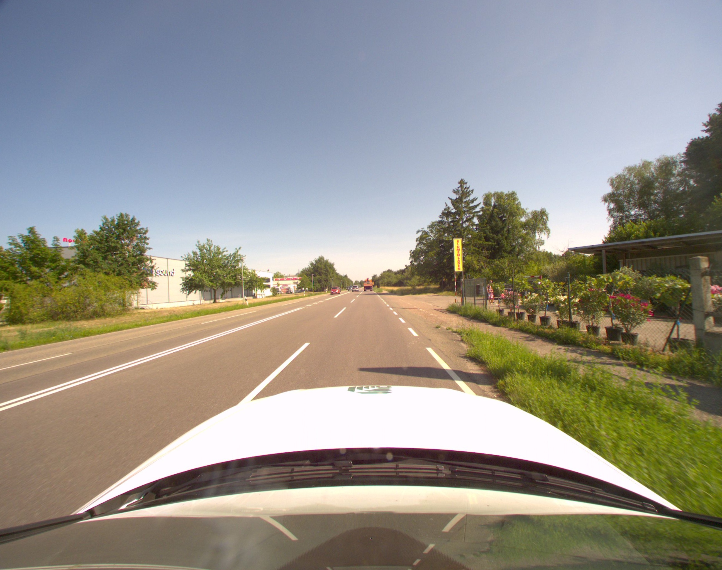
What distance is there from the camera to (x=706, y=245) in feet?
44.4

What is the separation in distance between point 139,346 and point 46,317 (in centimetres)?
1459

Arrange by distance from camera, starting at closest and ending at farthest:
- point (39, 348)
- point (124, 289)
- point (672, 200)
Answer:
point (39, 348)
point (124, 289)
point (672, 200)

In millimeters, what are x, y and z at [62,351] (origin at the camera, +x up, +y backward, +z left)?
(-1952, -7889, 8854)

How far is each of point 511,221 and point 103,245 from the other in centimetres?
5379

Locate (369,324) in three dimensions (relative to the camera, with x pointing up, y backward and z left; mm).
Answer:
(-1582, -10555, -130)

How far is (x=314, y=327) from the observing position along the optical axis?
10097 mm

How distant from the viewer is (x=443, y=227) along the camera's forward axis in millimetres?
40868

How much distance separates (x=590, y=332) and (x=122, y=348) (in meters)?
12.9

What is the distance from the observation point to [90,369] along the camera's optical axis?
540 centimetres

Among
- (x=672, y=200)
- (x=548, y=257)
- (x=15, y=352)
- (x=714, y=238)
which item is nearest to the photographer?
(x=15, y=352)

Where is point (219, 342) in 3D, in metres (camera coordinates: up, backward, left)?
(-1.64, -7.60, 4.11)

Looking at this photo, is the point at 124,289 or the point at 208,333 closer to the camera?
the point at 208,333

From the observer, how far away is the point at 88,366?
5.50m

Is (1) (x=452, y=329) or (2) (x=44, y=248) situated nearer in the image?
(1) (x=452, y=329)

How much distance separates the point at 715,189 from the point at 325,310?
31.4m

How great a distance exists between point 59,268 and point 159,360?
91.0 feet

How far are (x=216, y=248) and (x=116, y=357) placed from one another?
35615mm

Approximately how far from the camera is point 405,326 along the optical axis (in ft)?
32.1

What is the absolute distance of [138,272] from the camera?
24.4m

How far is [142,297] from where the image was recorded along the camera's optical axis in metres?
20.0

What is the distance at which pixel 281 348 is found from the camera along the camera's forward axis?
678cm

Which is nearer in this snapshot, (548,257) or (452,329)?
(452,329)
